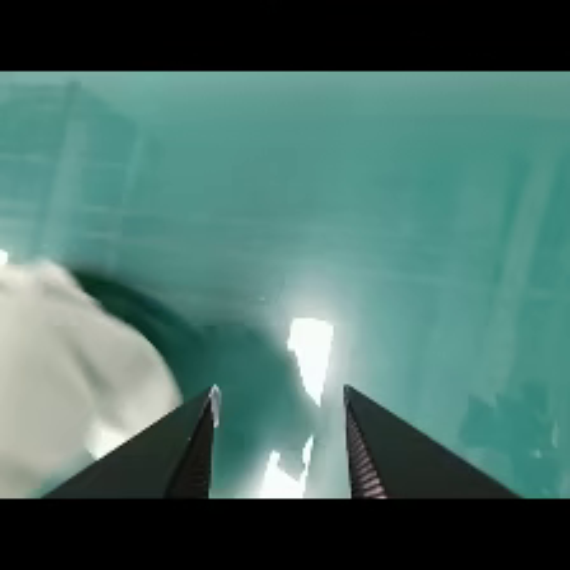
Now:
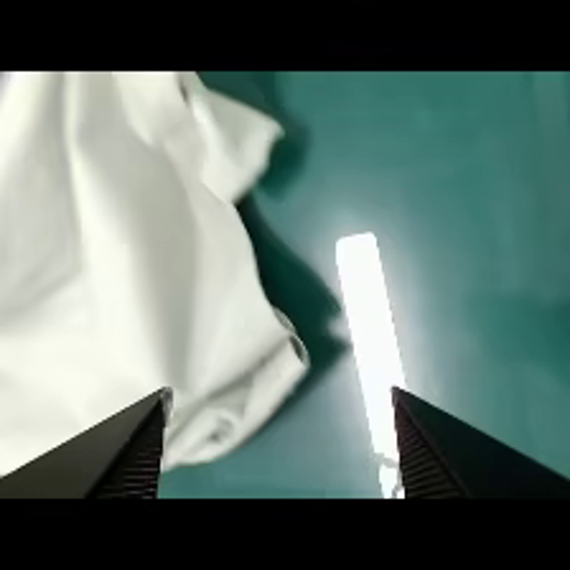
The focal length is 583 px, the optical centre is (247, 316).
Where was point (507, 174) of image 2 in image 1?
out of view
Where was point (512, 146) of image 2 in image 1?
out of view
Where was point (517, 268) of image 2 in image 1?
out of view
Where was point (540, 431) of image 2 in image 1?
out of view
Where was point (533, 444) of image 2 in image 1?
out of view
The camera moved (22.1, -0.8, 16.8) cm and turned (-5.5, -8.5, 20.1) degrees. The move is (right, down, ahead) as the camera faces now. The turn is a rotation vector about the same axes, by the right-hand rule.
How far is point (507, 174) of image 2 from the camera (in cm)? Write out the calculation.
Same point in image 1: out of view, so can't triangulate
Depth ≈ 26.2 cm
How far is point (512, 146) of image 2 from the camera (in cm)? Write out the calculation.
Same point in image 1: out of view, so can't triangulate
Depth ≈ 26.0 cm
